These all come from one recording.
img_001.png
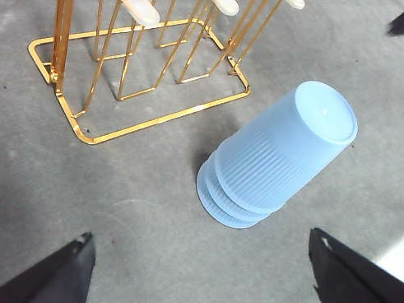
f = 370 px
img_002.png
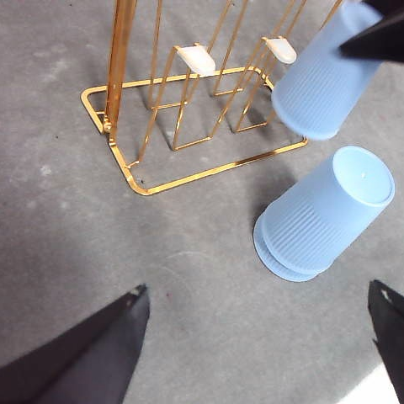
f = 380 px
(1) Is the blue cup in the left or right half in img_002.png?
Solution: Right.
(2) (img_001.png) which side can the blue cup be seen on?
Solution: Right.
